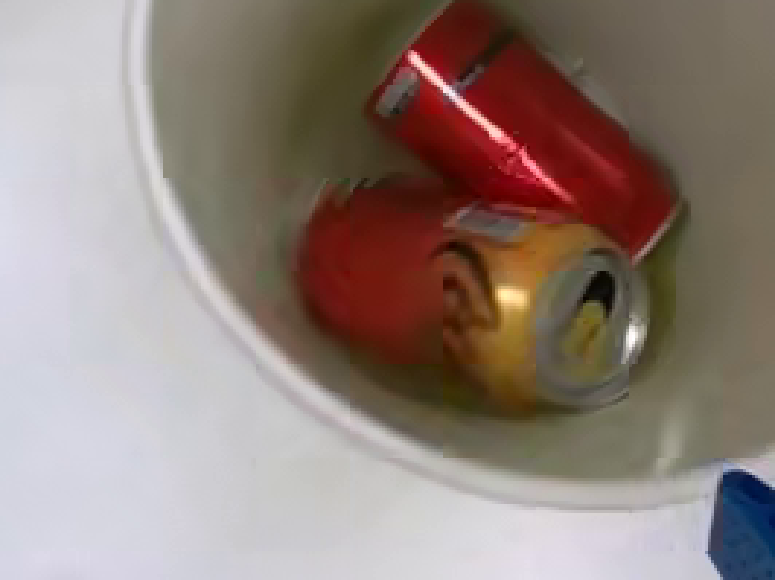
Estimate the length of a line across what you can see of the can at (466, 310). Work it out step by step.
True size ≈ 5.4 cm
Endpoints: (448, 365), (500, 210)
Size in pixels = sqrt((500 - 448)^2 + (365 - 210)^2) = 163 px
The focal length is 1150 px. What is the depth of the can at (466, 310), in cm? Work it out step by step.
Distance = focal length * true size / size in pixels = 1150 * 5.4 / 163 = 38.1 cm
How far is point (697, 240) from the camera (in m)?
0.423
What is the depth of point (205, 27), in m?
0.320
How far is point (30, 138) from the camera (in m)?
0.509
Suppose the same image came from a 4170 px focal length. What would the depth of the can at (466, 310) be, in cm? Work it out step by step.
Distance = focal length * true size / size in pixels = 4170 * 5.4 / 163 = 138.1 cm
